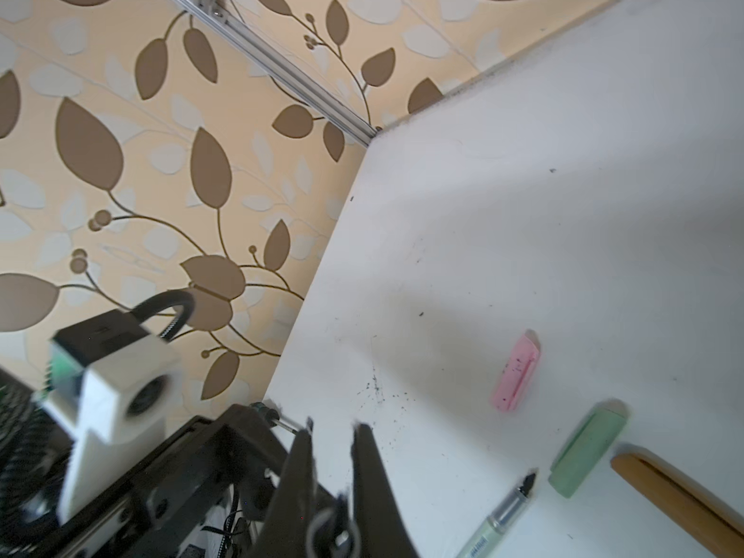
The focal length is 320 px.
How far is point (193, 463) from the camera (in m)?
0.177
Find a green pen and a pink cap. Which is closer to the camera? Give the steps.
Green pen: at (485, 539), depth ≈ 22.7 cm
Pink cap: at (523, 358), depth ≈ 25.4 cm
Comparison: 22.7 < 25.4
Closer: green pen
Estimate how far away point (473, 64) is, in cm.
49.6
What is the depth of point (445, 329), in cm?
33.4
